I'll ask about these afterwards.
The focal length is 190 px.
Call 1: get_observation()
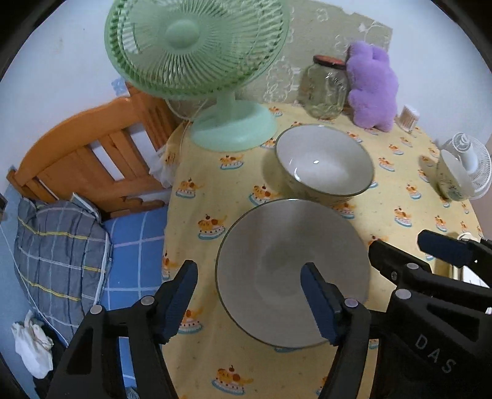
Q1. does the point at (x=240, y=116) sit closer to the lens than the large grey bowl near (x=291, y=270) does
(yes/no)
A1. no

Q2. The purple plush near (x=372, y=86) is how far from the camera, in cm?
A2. The distance from the camera to the purple plush near (x=372, y=86) is 26.7 cm.

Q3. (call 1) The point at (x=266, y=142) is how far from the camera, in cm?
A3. The point at (x=266, y=142) sits 31.8 cm from the camera.

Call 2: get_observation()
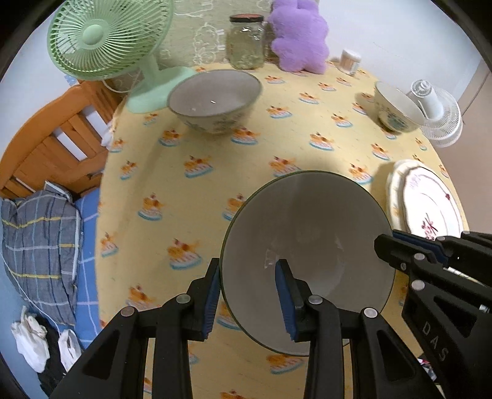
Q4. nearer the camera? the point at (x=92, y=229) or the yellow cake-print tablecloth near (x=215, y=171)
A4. The nearer to the camera, of the point at (x=92, y=229) and the yellow cake-print tablecloth near (x=215, y=171), is the yellow cake-print tablecloth near (x=215, y=171).

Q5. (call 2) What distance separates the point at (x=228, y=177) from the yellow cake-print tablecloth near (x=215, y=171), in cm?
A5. The distance of the point at (x=228, y=177) from the yellow cake-print tablecloth near (x=215, y=171) is about 1.9 cm.

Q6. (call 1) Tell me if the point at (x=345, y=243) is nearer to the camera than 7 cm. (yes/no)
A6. no

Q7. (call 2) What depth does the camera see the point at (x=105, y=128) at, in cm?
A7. The camera is separated from the point at (x=105, y=128) by 41.5 cm.

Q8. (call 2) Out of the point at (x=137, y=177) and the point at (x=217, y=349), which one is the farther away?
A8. Given the point at (x=137, y=177) and the point at (x=217, y=349), the farther one from the lens is the point at (x=137, y=177).

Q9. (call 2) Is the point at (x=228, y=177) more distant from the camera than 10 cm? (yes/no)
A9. yes

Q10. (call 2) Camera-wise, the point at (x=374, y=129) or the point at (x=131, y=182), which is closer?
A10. Looking at the point at (x=374, y=129) and the point at (x=131, y=182), the camera sits closer to the point at (x=131, y=182).

